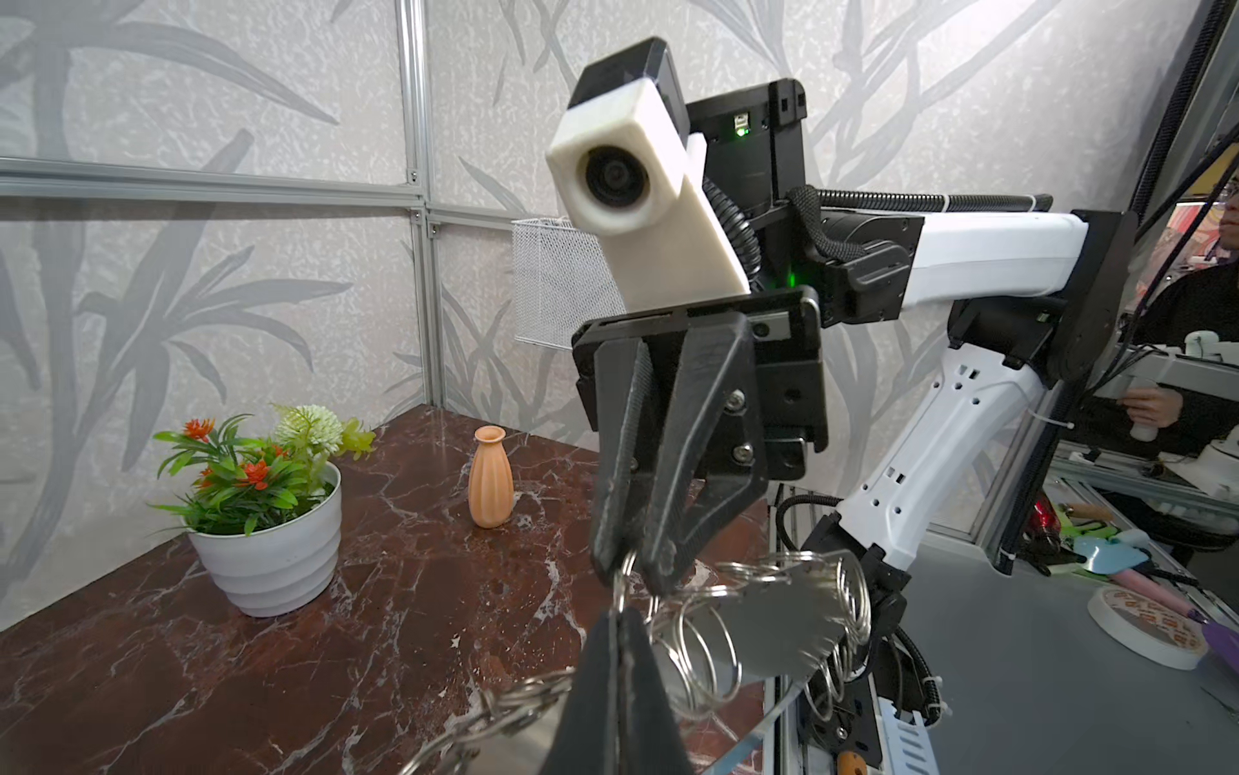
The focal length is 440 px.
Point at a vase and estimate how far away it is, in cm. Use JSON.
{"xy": [492, 491], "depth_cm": 57.8}
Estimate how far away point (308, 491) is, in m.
0.485
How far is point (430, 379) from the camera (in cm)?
92.9
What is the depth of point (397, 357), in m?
0.860
